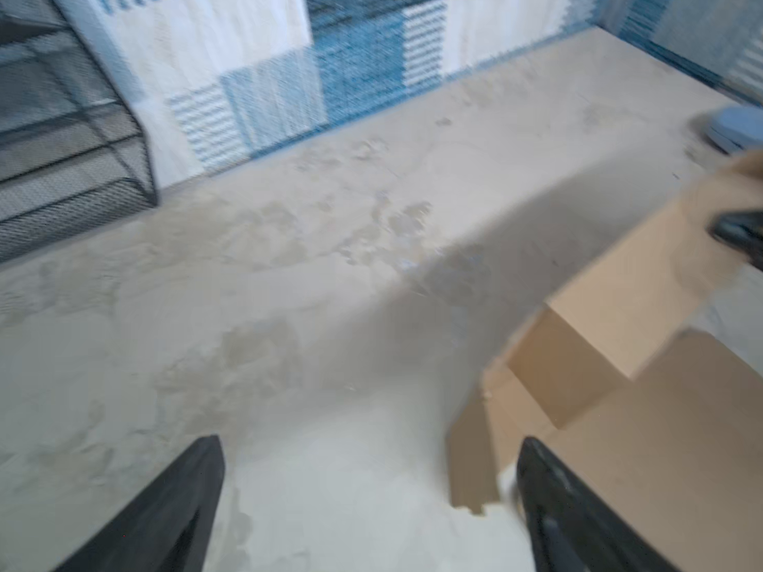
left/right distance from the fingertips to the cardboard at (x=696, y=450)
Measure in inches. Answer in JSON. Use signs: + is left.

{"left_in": -10.6}

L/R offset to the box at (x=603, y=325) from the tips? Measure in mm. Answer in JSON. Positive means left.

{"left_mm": -125}

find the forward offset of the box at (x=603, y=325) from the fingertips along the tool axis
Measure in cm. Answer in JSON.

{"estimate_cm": 8.3}

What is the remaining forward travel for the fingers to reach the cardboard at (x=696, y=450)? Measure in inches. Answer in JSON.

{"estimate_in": 4.7}

